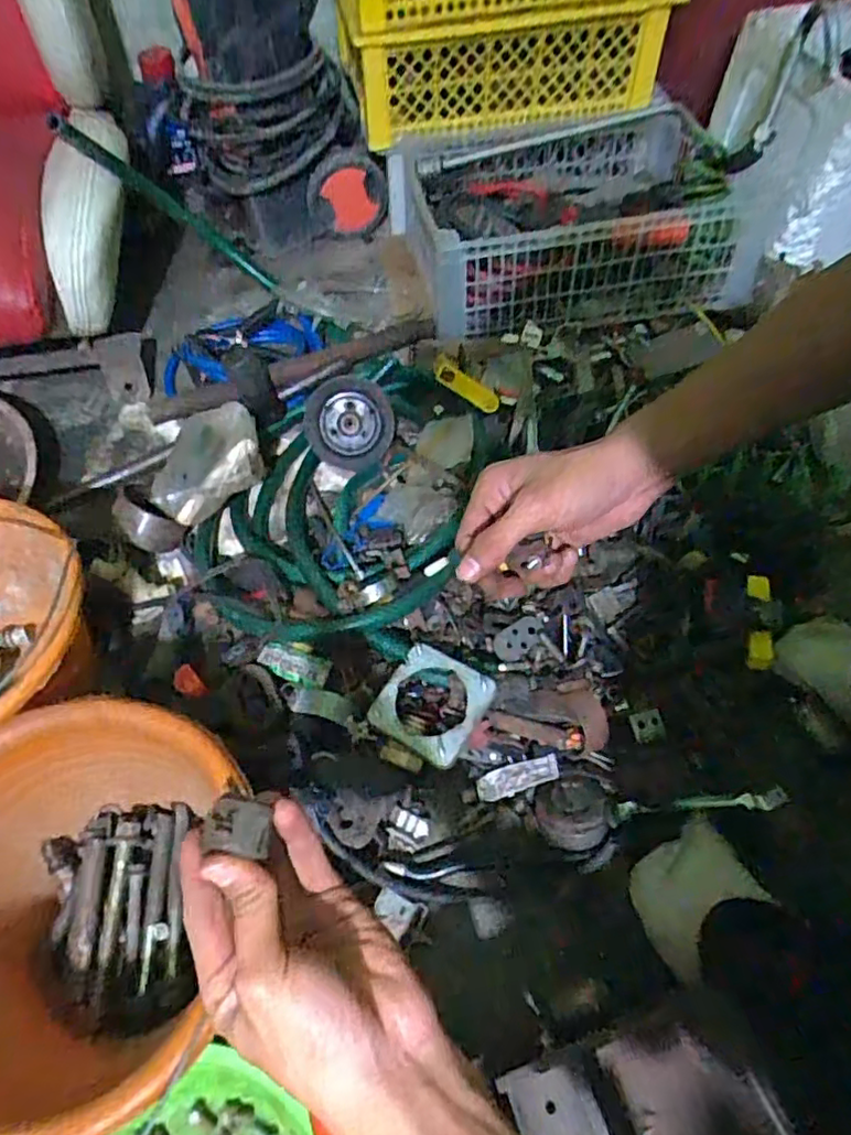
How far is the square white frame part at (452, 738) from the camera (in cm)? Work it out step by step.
Endpoints: (379, 693), (467, 749)
True size ≈ 9.2 cm
Size in the image = √((467 − 379)² + (749 − 693)²) = 104 px
Focal length ≈ 660 px
Distance = focal length × true size ÷ size in the image = 660 × 9.2 ÷ 104 = 58.4 cm
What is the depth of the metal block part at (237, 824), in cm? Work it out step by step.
Endpoints: (201, 829), (274, 829)
True size ≈ 3.1 cm
Size in the image = 274 − 201 = 73 px
Distance = focal length × true size ÷ size in the image = 660 × 3.1 ÷ 73 = 28.0 cm
